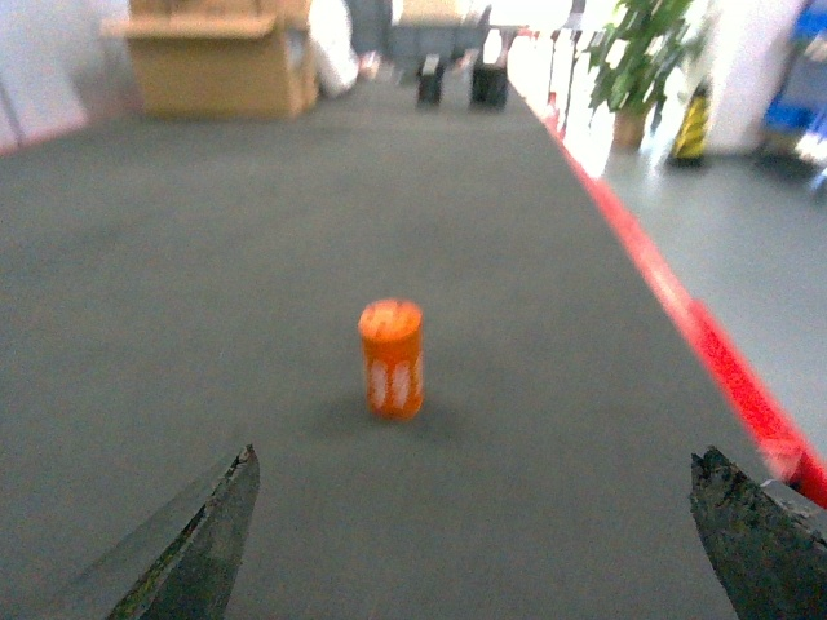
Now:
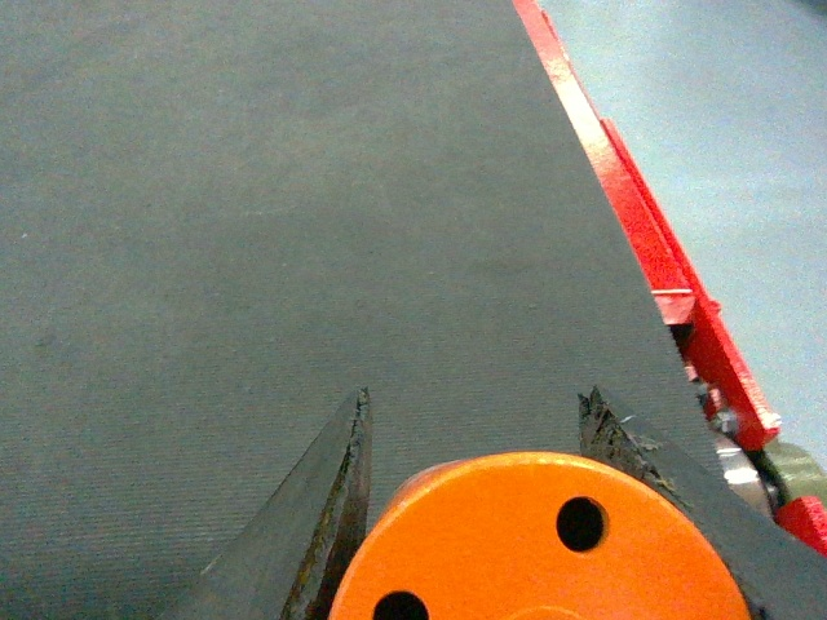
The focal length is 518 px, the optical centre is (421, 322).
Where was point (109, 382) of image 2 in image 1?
[292, 468]
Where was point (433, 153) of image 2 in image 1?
[547, 316]
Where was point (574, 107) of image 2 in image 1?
[668, 289]
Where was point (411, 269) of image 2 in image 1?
[536, 406]
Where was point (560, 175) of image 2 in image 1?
[661, 341]
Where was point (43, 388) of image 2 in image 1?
hidden
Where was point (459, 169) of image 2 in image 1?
[571, 331]
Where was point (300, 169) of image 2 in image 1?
[437, 321]
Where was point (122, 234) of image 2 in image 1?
[298, 358]
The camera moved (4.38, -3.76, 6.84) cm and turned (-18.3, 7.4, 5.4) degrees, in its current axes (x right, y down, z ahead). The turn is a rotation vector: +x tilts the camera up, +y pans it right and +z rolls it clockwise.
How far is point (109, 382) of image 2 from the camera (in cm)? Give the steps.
Match in image 1: (292, 468)
Lens distortion: small
With the camera's turn undone = (292, 468) rotated by (18.3, -7.4, -5.4) degrees = (232, 316)
Parallax in x = 232 - 109 = 123 px
Pixels from centre = 232 - 421 = -189 px
Depth = (focal length × move right - pixels from centre × move ahead) / parallax = (518 × 4.38 - (-189) × 6.84) / 123 = (2268.84 - (-1292.76)) / 123 = 3561.6 / 123 = 29.0 cm
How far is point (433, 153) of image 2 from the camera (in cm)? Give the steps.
Match in image 1: (547, 316)
Lens distortion: small
With the camera's turn undone = (547, 316) rotated by (18.3, -7.4, -5.4) degrees = (474, 137)
Parallax in x = 474 - 433 = 41 px
Pixels from centre = 474 - 421 = 53 px
Depth = (focal length × move right - pixels from centre × move ahead) / parallax = (518 × 4.38 - 53 × 6.84) / 41 = (2268.84 - 362.52) / 41 = 1906.32 / 41 = 46.5 cm
